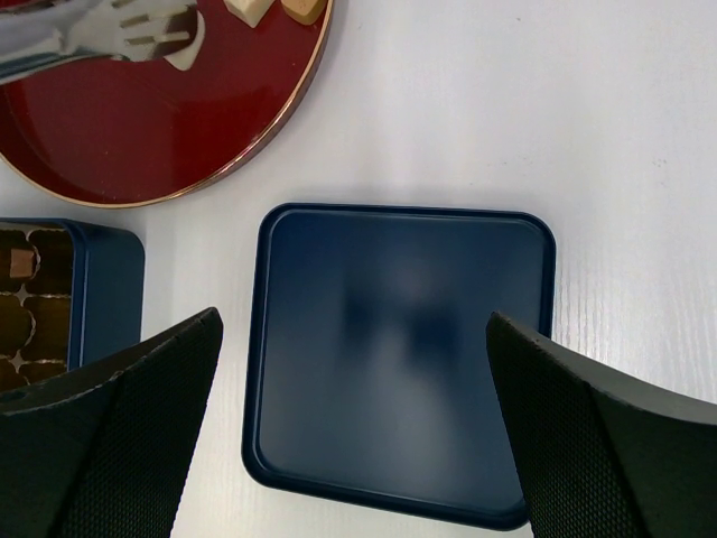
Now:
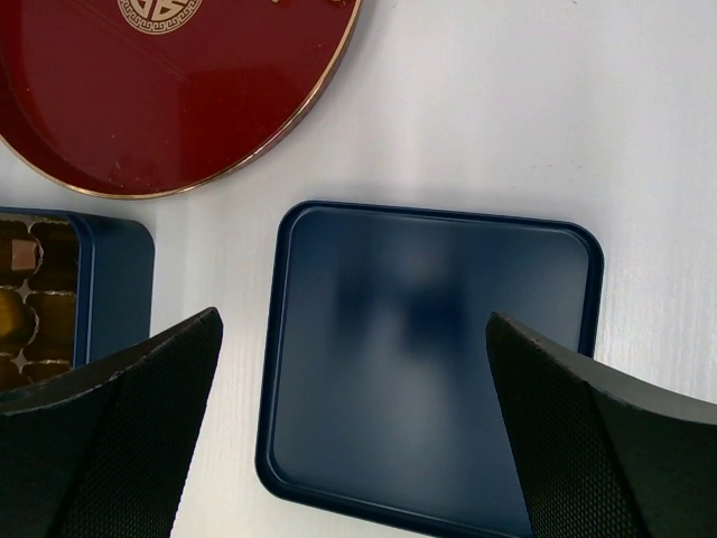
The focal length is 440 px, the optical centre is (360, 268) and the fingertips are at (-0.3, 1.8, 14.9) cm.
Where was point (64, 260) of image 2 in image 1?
[60, 267]
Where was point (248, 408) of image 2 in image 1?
[234, 402]
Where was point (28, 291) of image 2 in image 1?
[25, 295]
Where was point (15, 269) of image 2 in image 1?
[13, 276]
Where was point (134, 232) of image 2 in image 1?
[126, 239]
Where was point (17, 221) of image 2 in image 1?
[16, 230]
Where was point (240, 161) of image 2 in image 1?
[222, 168]
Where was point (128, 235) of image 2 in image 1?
[119, 242]
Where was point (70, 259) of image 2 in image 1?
[65, 265]
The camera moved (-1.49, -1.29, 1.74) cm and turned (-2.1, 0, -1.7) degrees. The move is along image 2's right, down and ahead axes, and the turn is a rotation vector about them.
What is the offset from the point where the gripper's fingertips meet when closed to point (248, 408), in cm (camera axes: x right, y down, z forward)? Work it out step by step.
Match in image 1: (234, 402)
Lens distortion: small
Corrected for the turn = (234, 402) rotated by (2.1, 0, 1.7) degrees = (232, 381)
Parallax in y = 381 - 408 = -27 px
Pixels from centre = 381 - 268 = 113 px
Depth = (focal length · move down - pixels from centre · move ahead) / parallax = (440 · (-1.29) - 113 · 1.74) / (-27) = (-567.6 - 196.62) / (-27) = -764.22 / (-27) = 28.3 cm
Right of the camera = (x - centre x) · depth / focal length = (248 - 360) · 28.3 / 440 = -7.2 cm
Down from the camera = (y - centre y) · depth / focal length = (408 - 268) · 28.3 / 440 = 9.0 cm
Offset = (right, down, depth) - fingertips = (-7.2, 9.0, 28.3) - (-0.3, 1.8, 14.9) = (-6.9, 7.2, 13.4) cm
If I closed now, would that point be between the fingertips? no
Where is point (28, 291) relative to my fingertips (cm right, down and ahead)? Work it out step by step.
Match in image 1: (25, 295)
Lens distortion: small
Corrected for the turn = (25, 295) rotated by (2.1, 0, 1.7) degrees = (25, 269)
Parallax in y = 269 - 291 = -22 px
Pixels from centre = 269 - 268 = 1 px
Depth = (focal length · move down - pixels from centre · move ahead) / parallax = (440 · (-1.29) - 1 · 1.74) / (-22) = (-567.6 - 1.74) / (-22) = -569.34 / (-22) = 25.9 cm
Right of the camera ≈ -19.8 cm
Down from the camera ≈ 1.4 cm
Offset = (right, down, depth) - fingertips = (-19.8, 1.4, 25.9) - (-0.3, 1.8, 14.9) = (-19.5, -0.4, 11.0) cm
If I closed now, would that point be between the fingertips? no
